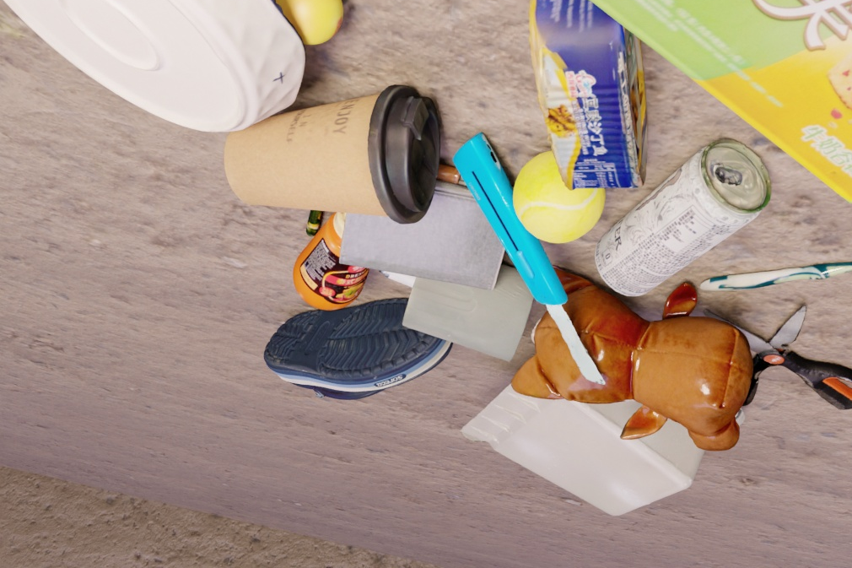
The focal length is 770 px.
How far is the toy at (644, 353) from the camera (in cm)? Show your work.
Edge pixels: (532, 336), (752, 376)
Real span parallel to the image plane ≈ 19.4 cm
Span in pixels = √((752 - 532)² + (376 - 336)²) = 224 px
Depth = focal length × real span / span in pixels = 770 × 19.4 / 224 = 66.7 cm
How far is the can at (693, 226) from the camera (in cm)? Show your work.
Edge pixels: (599, 274), (761, 159)
Real span parallel to the image plane ≈ 14.4 cm
Span in pixels = √((761 - 599)² + (274 - 159)²) = 199 px
Depth = focal length × real span / span in pixels = 770 × 14.4 / 199 = 55.7 cm
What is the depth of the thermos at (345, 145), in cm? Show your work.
Edge pixels: (227, 137), (440, 163)
Real span parallel to the image plane ≈ 14.7 cm
Span in pixels = √((440 - 227)² + (163 - 137)²) = 215 px
Depth = focal length × real span / span in pixels = 770 × 14.7 / 215 = 52.6 cm
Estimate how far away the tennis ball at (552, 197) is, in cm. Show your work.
Edge pixels: (518, 173), (593, 227)
Real span parallel to the image plane ≈ 6.5 cm
Span in pixels = √((593 - 518)² + (227 - 173)²) = 92 px
Depth = focal length × real span / span in pixels = 770 × 6.5 / 92 = 54.4 cm
